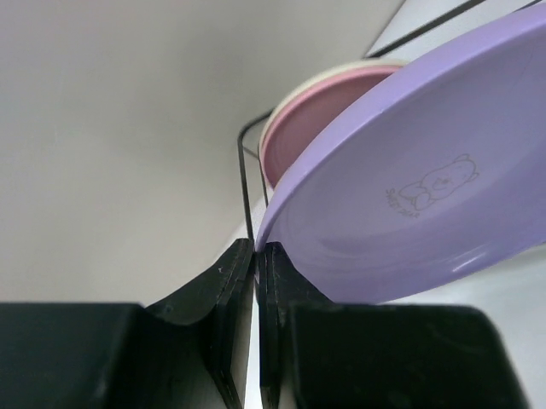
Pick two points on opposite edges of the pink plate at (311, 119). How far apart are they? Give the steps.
Real size ~ 13.3 cm
Edges: (260, 161), (365, 60)
Size in the image = sqrt((365 - 260)**2 + (161 - 60)**2) = 146 px
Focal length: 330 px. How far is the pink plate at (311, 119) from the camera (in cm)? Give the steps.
Depth = focal length * real size / size in the image = 330 * 13.3 / 146 = 30.1 cm
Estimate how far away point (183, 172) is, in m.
0.454
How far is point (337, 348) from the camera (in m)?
0.030
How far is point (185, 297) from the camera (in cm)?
8.1
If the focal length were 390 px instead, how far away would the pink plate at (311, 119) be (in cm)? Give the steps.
Depth = focal length * real size / size in the image = 390 * 13.3 / 146 = 35.5 cm
